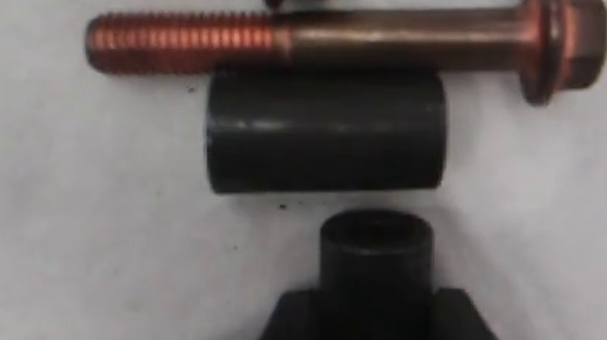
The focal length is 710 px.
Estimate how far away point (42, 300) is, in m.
0.121
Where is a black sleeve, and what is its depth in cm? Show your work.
Pixel: (323, 129)
Endpoints: (206, 133), (446, 130)
Apparent size = sqrt((446 - 206)^2 + (133 - 130)^2) = 240 px
Real size: about 3.5 cm
Distance = focal length * real size / apparent size = 710 * 3.5 / 240 = 10.4 cm
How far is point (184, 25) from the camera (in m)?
0.106
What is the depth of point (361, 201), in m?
0.122
